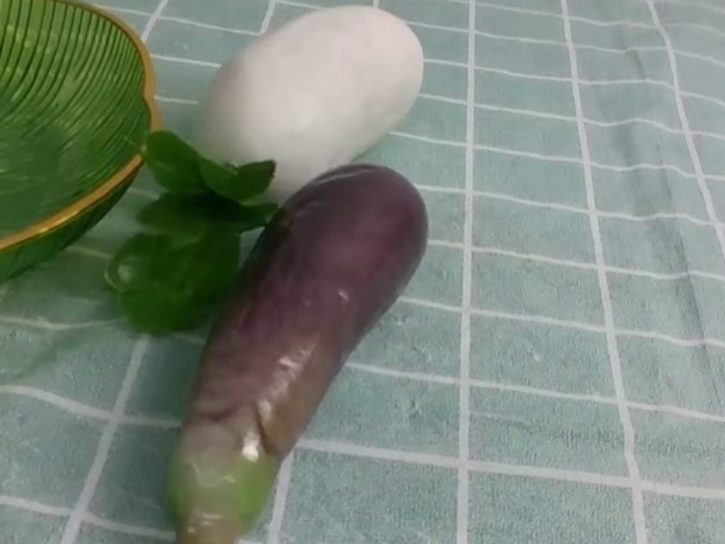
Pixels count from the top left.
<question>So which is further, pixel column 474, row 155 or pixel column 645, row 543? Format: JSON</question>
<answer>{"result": "pixel column 474, row 155"}</answer>
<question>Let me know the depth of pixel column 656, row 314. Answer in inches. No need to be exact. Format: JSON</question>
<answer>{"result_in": 17}</answer>
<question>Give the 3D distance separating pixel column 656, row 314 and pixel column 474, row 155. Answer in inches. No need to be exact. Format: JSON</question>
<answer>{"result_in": 5}</answer>
